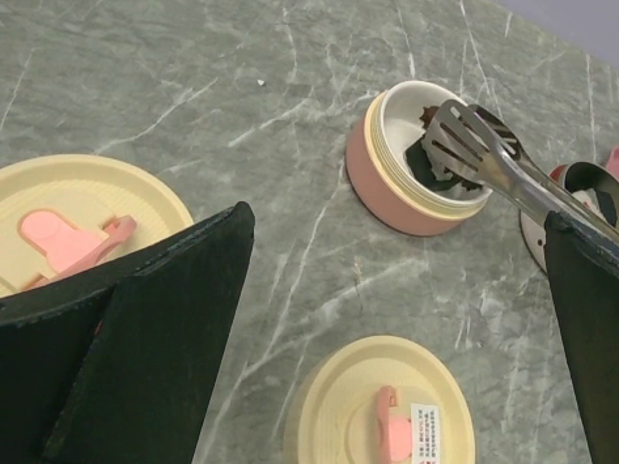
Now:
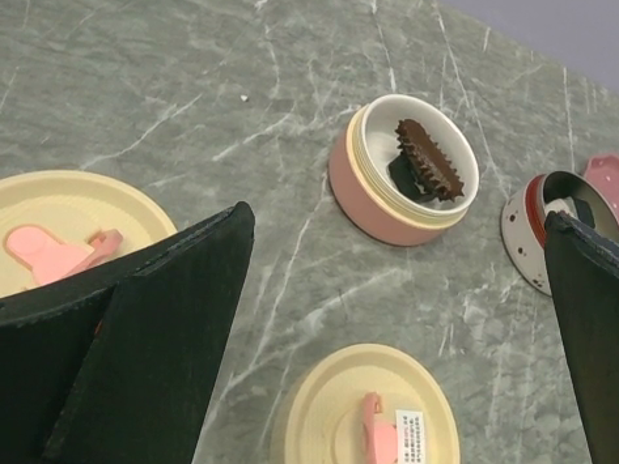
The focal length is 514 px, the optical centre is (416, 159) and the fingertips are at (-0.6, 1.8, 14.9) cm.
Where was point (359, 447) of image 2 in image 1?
[373, 441]
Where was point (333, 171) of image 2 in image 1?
[350, 159]
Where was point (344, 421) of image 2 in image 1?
[358, 414]
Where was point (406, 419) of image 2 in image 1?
[421, 413]
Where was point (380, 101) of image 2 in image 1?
[398, 87]
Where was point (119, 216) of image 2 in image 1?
[133, 201]
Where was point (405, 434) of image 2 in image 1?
[419, 428]
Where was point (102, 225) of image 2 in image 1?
[116, 211]
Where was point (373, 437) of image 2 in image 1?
[388, 431]
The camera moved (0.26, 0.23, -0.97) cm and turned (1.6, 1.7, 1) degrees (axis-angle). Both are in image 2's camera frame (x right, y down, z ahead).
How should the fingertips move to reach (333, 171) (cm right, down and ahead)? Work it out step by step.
Match in image 1: (350, 159)
Lens distortion: small
Corrected for the turn = (350, 159) rotated by (-1.6, -1.7, -1) degrees = (335, 175)
Shift in y = 175 − 171 = 4 px, too small to triangulate
Depth ≈ 39.2 cm
Right of the camera = (x − centre x) × depth ÷ focal length = (333 − 416) × 39.2 ÷ 514 = -6.3 cm
Down from the camera = (y − centre y) × depth ÷ focal length = (171 − 159) × 39.2 ÷ 514 = 0.9 cm
Offset = (right, down, depth) − fingertips = (-6.3, 0.9, 39.2) − (-0.6, 1.8, 14.9) = (-5.7, -0.9, 24.3) cm
If I closed now, would that point be between the fingertips? no
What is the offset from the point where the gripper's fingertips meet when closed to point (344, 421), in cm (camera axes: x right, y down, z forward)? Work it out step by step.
Match in image 1: (358, 414)
Lens distortion: small
Corrected for the turn = (358, 414) rotated by (-1.6, -1.7, -1) degrees = (346, 434)
Shift in y = 434 − 421 = 13 px
Pixels from centre = 434 − 159 = 275 px
Depth = (focal length × move down − pixels from centre × move ahead) ÷ shift = (514 × 0.23 − 275 × (-0.97)) ÷ 13 = (118.22 − (-266.75)) ÷ 13 = 384.97 ÷ 13 = 29.6 cm
Right of the camera ≈ -4.2 cm
Down from the camera ≈ 15.3 cm
Offset = (right, down, depth) − fingertips = (-4.2, 15.3, 29.6) − (-0.6, 1.8, 14.9) = (-3.6, 13.5, 14.7) cm
If I closed now, would that point be between the fingertips? no
